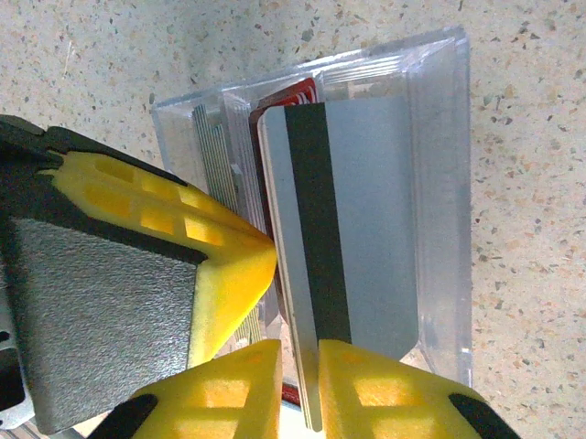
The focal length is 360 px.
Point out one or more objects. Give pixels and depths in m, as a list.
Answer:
- tray (445, 183): 0.138 m

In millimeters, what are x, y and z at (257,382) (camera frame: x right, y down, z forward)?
(-7, 30, 68)

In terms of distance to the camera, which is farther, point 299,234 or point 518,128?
point 518,128

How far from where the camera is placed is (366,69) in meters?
0.14

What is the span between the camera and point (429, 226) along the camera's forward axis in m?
0.14

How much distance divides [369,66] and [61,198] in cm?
11.3

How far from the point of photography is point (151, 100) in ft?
0.59

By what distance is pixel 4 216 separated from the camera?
0.06 m

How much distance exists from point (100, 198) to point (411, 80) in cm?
11.2

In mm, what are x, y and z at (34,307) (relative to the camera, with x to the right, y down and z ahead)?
(-50, 16, 68)

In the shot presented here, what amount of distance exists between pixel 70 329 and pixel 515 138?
0.476 ft

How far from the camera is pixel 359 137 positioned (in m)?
0.10

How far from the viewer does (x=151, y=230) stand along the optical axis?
80 millimetres

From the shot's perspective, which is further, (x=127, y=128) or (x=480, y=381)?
(x=127, y=128)

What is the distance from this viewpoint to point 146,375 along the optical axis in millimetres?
86

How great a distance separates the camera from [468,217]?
0.458 ft

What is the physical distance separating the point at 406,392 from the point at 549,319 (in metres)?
0.11

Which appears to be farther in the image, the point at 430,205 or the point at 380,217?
the point at 430,205
